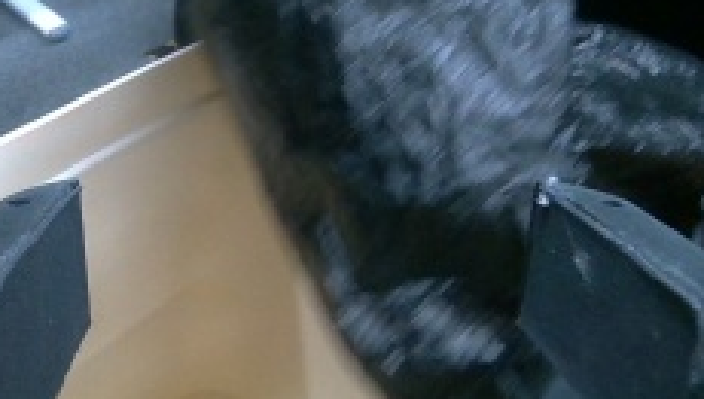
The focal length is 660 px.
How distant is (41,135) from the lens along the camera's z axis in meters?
0.16

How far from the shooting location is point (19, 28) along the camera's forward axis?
5.202 ft

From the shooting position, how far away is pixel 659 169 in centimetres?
16.1

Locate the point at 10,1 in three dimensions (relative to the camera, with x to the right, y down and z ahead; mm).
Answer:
(-898, -524, 1611)

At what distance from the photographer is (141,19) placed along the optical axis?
1.74 m

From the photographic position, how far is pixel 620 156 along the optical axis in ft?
0.54

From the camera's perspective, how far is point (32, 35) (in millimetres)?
1578

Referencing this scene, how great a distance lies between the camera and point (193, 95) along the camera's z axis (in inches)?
8.04

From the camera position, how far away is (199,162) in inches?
8.71

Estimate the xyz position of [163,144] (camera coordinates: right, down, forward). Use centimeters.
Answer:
(-6.0, -1.7, 20.3)

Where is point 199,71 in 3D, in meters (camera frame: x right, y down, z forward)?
(-0.048, -0.040, 0.202)

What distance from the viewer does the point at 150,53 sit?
5.387 ft
